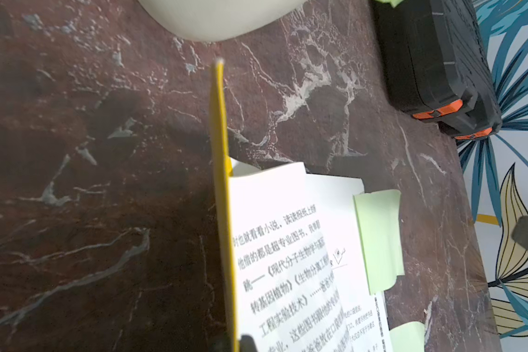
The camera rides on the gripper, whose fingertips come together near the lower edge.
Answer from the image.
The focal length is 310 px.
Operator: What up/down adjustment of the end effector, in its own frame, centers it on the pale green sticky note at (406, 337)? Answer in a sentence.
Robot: The gripper's vertical error to the pale green sticky note at (406, 337), expressed in its own frame, is 7.7 inches down.
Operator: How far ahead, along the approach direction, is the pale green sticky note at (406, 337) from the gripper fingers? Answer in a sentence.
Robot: Only counting the approach direction, the pale green sticky note at (406, 337) is forward of the fingertip plane by 5.8 inches.
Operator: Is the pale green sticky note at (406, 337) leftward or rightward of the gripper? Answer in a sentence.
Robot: To reach the pale green sticky note at (406, 337), the hand has to go right.
